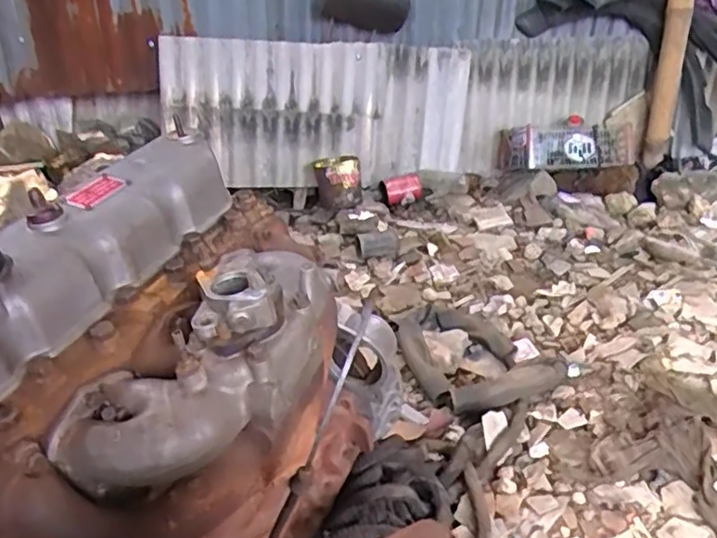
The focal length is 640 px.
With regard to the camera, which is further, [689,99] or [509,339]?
[689,99]

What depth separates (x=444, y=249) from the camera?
2001 mm

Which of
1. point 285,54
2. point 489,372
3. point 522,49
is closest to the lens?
point 489,372

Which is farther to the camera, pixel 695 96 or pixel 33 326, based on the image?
pixel 695 96

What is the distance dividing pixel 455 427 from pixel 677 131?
174.2cm

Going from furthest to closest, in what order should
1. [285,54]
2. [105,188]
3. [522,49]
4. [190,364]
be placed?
1. [522,49]
2. [285,54]
3. [105,188]
4. [190,364]

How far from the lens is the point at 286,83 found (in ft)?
6.981

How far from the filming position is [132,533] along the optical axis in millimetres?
503

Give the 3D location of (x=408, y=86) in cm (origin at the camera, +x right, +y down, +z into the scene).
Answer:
(17.6, -63.8, 225.3)

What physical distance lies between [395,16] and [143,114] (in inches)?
36.91

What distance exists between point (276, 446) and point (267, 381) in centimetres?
7.7

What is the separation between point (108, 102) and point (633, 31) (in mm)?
1831

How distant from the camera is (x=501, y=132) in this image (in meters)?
2.400

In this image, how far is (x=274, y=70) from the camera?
80.34 inches

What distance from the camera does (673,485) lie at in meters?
1.115

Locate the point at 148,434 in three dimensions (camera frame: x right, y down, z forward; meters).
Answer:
(-0.162, 0.128, 0.498)

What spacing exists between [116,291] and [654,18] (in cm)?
219.2

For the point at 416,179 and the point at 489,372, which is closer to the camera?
the point at 489,372

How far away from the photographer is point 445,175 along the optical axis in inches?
92.31

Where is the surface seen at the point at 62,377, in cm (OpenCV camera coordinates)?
(-25.4, 9.3, 55.3)

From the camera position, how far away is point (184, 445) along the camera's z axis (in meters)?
0.499

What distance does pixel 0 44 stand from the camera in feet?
5.614

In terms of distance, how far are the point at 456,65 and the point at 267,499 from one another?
5.980ft
